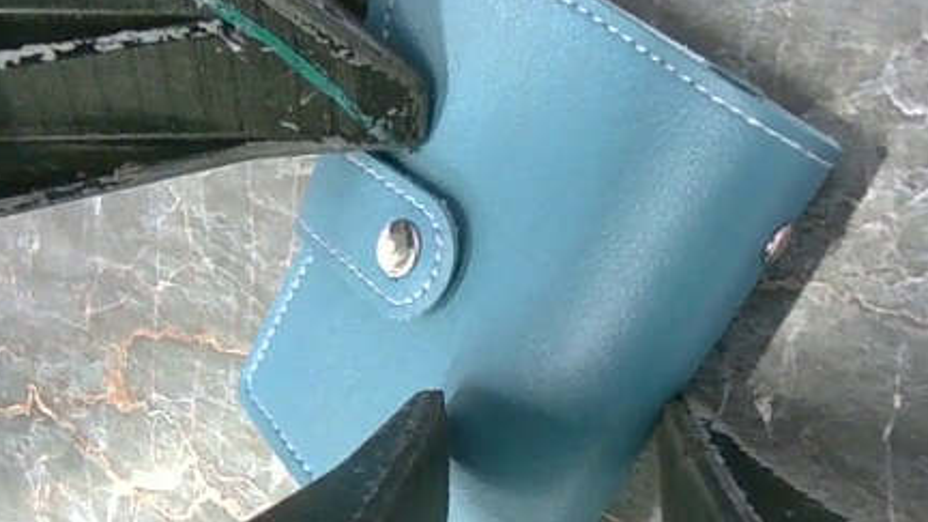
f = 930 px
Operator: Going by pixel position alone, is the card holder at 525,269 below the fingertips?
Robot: no
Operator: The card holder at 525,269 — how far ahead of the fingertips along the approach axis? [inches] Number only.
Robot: 0.5
